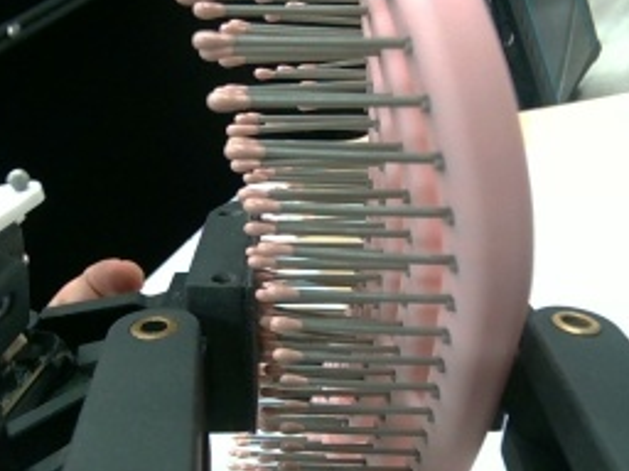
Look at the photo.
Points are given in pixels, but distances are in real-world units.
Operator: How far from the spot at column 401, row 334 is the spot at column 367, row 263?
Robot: 1.2cm.
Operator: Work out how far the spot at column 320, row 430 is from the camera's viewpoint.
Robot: 9.2cm.
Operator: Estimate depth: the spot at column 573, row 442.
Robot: 6.1cm.
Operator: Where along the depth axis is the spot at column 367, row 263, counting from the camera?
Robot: 8.0cm.
